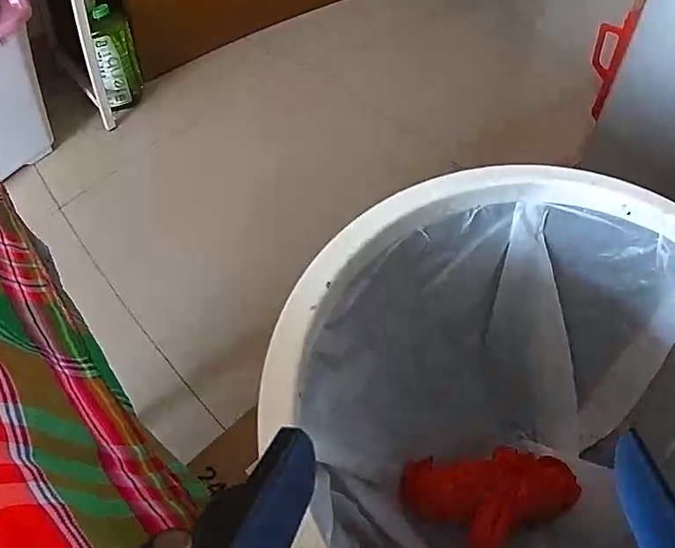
what depth is the surface at <320, 74> at
No need to be exact. Answer in a sentence. From the lens, the surface at <320, 74> is about 113 centimetres away.
what depth is the surface at <383, 413> at
No need to be exact. Answer in a sentence. From the lens, the surface at <383, 413> is about 27 centimetres away.
what depth is the surface at <184, 332> at
No need to be exact. Answer in a sentence. From the lens, the surface at <184, 332> is about 75 centimetres away.
what depth is the surface at <187, 49> at
No need to be exact. Answer in a sentence. From the lens, the surface at <187, 49> is about 113 centimetres away.
what depth is the surface at <360, 424> at
No need to be exact. Answer in a sentence. From the lens, the surface at <360, 424> is about 24 centimetres away.
what depth is the surface at <548, 286> at
No need to be exact. Answer in a sentence. From the lens, the surface at <548, 286> is about 27 centimetres away.
Depth reading at the surface at <379, 302>? No need to be exact. Answer in a sentence. The image puts the surface at <379, 302> at a depth of 24 centimetres.
